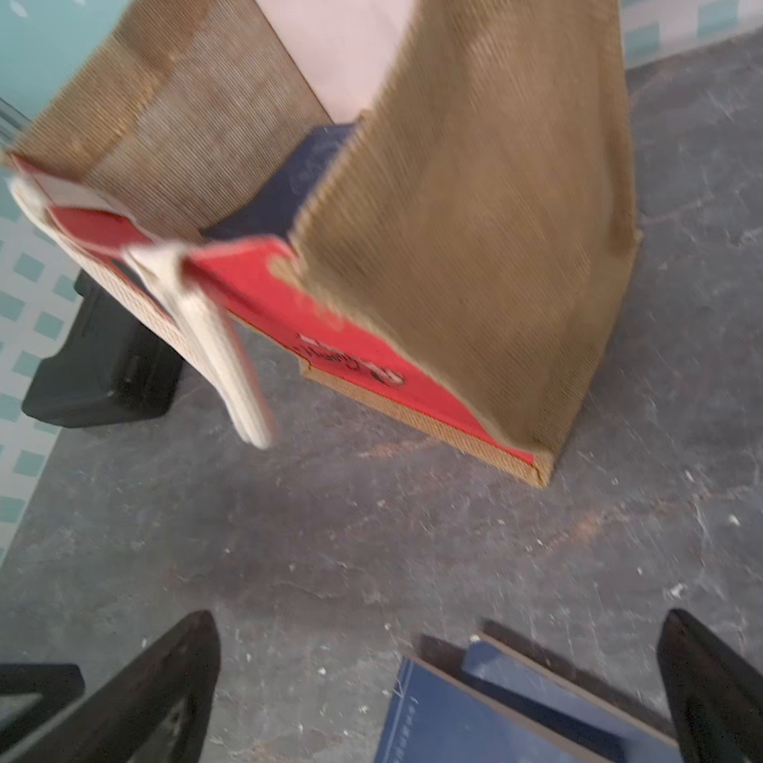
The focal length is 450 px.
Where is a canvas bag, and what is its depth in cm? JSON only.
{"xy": [449, 272], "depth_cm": 15.6}
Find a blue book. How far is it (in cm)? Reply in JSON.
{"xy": [462, 753], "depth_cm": 23.9}
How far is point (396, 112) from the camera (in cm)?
12.1
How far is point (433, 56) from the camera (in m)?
0.131
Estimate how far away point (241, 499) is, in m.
0.411
